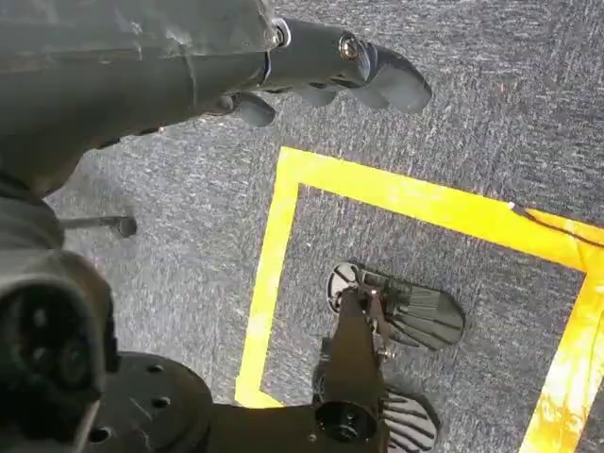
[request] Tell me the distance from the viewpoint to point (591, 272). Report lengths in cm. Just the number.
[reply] 49.8
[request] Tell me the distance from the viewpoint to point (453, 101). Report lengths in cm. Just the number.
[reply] 59.0
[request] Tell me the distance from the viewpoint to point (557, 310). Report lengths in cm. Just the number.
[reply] 52.5
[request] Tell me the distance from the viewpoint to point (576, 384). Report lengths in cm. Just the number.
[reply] 51.7
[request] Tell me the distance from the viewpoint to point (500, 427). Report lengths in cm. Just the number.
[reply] 58.0
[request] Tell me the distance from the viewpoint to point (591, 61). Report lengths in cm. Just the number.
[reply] 48.7
